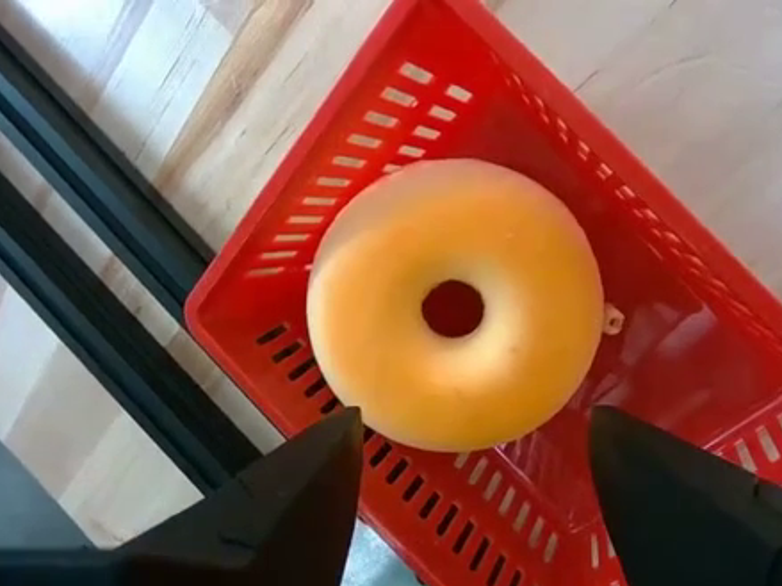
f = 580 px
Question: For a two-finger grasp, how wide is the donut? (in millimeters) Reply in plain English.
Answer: Looks like 79mm.

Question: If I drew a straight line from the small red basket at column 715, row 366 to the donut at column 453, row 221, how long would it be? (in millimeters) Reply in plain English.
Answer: Somewhere around 91mm.

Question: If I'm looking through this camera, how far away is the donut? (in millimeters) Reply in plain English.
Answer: The donut sits about 143mm away.

